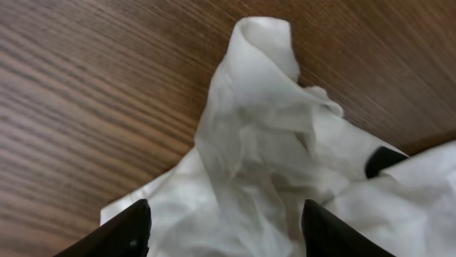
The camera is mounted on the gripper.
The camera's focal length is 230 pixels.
[request] Where does the white cloth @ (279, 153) sit laterally compared with the fingertips? (in mm)
[reply] Right 32mm
